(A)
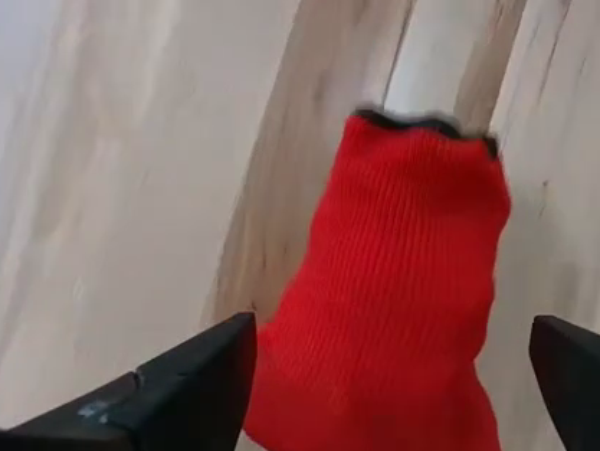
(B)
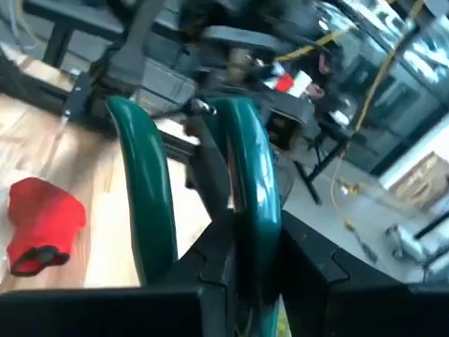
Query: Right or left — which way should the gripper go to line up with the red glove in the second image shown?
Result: left
